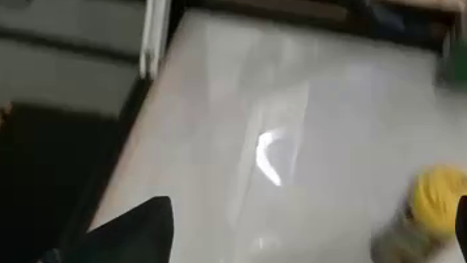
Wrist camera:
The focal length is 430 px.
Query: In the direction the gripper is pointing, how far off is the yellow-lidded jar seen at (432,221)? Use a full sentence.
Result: The remaining forward travel before the fingers are even with the yellow-lidded jar seen at (432,221) is 14.2 cm.
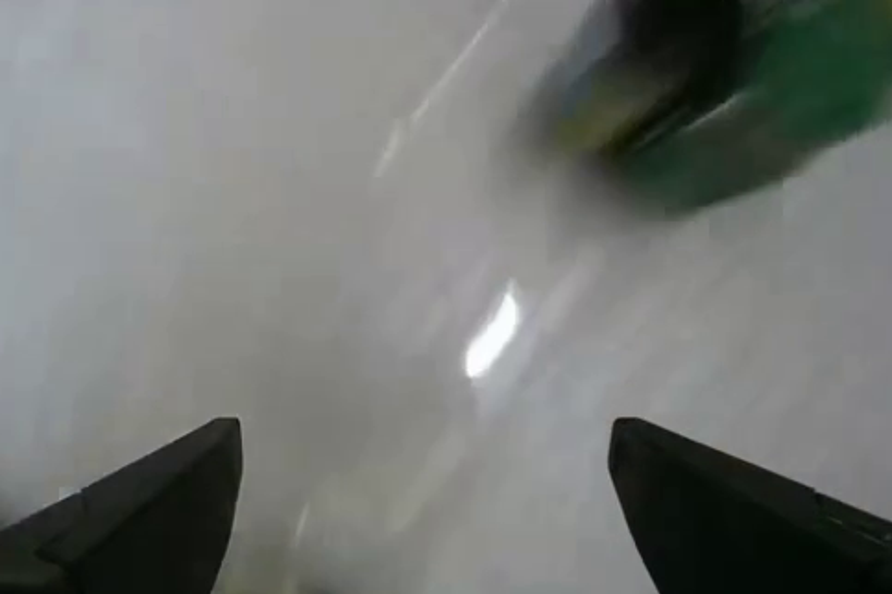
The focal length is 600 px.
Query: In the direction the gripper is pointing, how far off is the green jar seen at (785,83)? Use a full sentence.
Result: The remaining forward travel before the fingers are even with the green jar seen at (785,83) is 9.0 cm.
